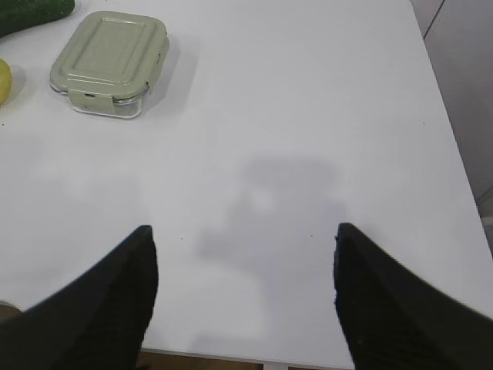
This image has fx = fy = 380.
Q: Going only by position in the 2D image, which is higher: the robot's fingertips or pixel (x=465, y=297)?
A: In the 2D image, the robot's fingertips appear higher than pixel (x=465, y=297).
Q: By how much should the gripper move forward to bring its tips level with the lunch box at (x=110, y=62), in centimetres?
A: I'd say 32.3 centimetres.
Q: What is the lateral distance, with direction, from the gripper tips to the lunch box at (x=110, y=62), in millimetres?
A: 137 millimetres to the left, more or less.
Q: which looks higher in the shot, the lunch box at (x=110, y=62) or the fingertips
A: The lunch box at (x=110, y=62) is higher in the shot.
